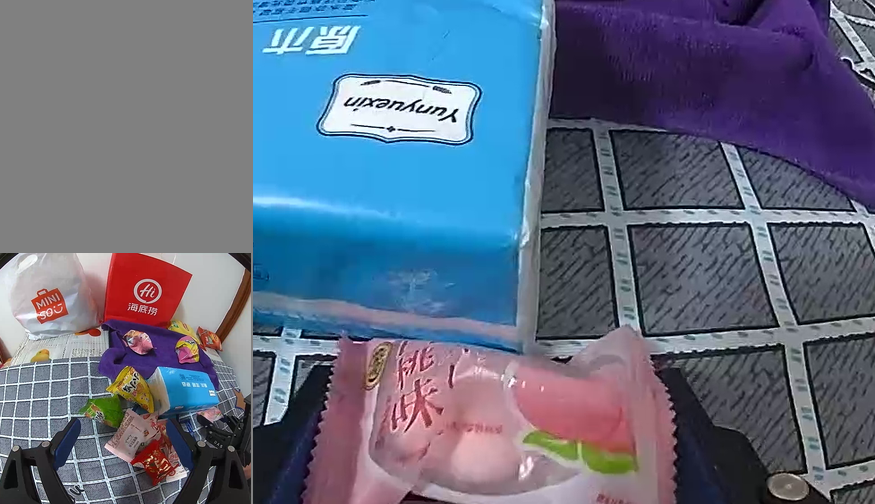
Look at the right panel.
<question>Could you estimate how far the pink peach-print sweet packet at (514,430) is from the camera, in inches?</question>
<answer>Approximately 3.7 inches</answer>
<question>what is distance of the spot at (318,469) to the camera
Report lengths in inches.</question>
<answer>Approximately 3.4 inches</answer>
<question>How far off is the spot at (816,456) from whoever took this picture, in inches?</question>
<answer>Approximately 4.6 inches</answer>
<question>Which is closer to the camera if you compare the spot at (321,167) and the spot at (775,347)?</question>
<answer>The spot at (321,167)</answer>
